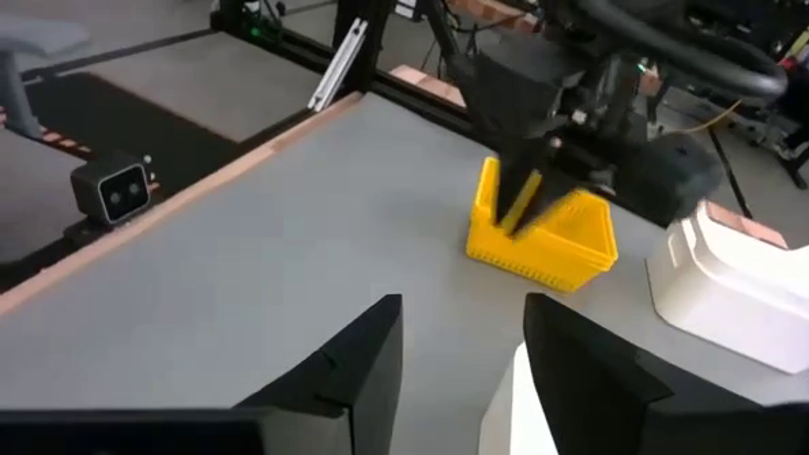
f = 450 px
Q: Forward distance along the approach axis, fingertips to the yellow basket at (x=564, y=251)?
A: 30.8 centimetres.
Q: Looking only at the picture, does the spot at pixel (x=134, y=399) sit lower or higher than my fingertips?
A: Lower.
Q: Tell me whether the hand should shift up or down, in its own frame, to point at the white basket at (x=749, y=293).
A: Down.
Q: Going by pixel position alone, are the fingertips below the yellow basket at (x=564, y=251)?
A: Yes.
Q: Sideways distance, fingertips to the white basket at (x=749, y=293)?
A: Right: 30.3 centimetres.
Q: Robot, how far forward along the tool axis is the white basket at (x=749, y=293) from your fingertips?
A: 29.7 centimetres.
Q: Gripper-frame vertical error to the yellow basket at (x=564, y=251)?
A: Down: 10.5 centimetres.
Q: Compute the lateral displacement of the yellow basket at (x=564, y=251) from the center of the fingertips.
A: Right: 11.6 centimetres.
